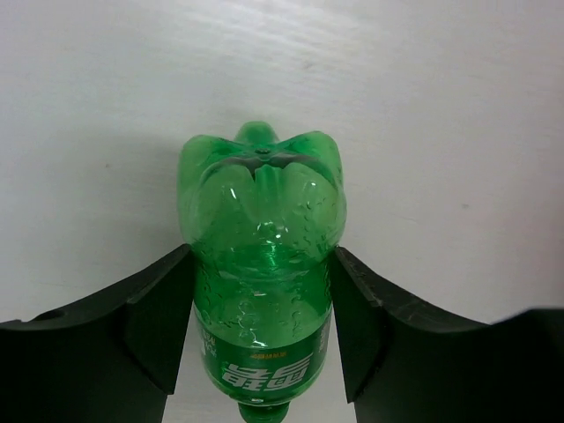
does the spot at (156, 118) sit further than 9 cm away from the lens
Yes.

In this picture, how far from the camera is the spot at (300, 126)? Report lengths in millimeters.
It's about 182 mm away.

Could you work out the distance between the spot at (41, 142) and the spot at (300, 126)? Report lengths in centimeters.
Approximately 12.8 cm.

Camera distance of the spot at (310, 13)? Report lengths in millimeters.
I'd say 165 mm.

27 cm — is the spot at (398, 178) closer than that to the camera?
Yes.

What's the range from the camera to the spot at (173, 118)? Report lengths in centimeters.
About 17.2 cm.

